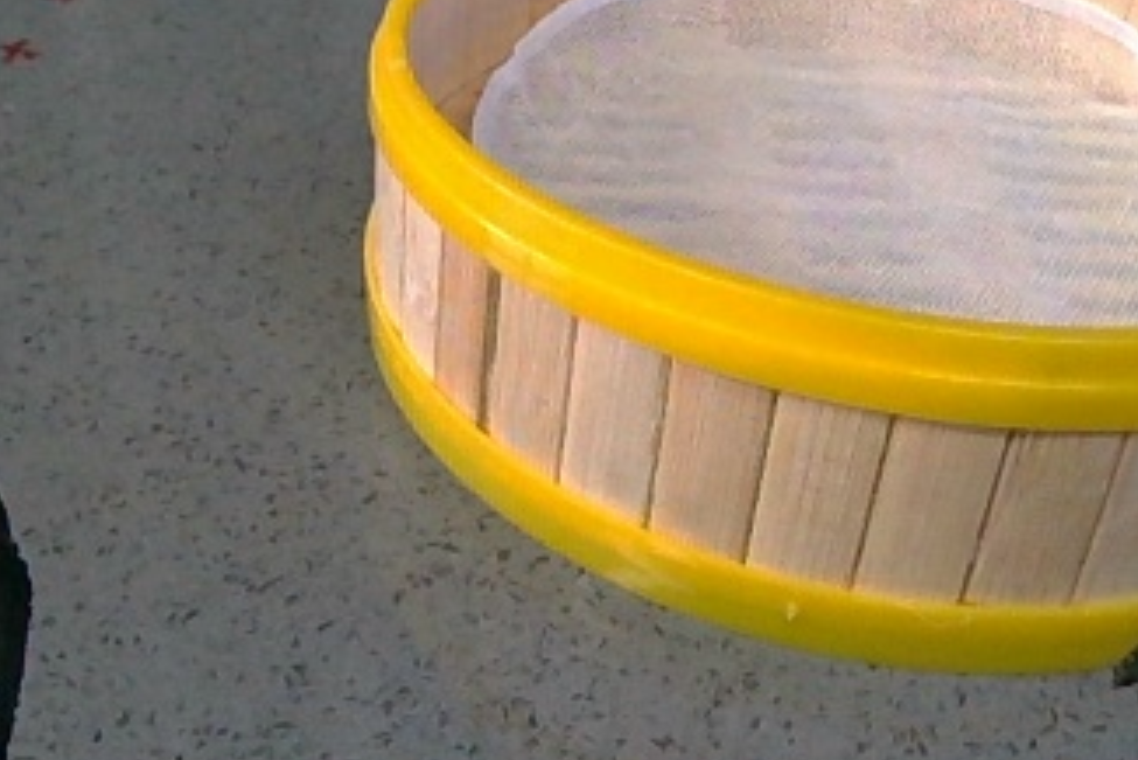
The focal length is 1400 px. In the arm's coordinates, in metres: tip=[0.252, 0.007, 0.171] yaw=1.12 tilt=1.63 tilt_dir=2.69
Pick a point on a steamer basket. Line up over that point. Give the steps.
Steamer basket: at (810, 471)
Spot straight below the gripper: below the image
Error right in the image ≈ 0.046 m
Error up in the image ≈ 0.099 m
Image right, in the arm's axes = (cos(yaw), sin(yaw)) = (cos(1.12), sin(1.12)) = (0.436, 0.900)
Image up, in the arm's axes = (-sin(yaw), cos(yaw)) = (-0.900, 0.436)
Move = error right × image right + error up × image up = 0.046 × (0.436, 0.900) + 0.099 × (-0.900, 0.436) = (-0.069, 0.085) m
New position = tip + move = (0.252, 0.007) + (-0.069, 0.085) = (0.183, 0.092) m
Length of the move = √((-0.069)² + 0.085²) = 0.109 m
Lined up before the move (within 0.02 m)? 0.109 ≥ 0.02, so no
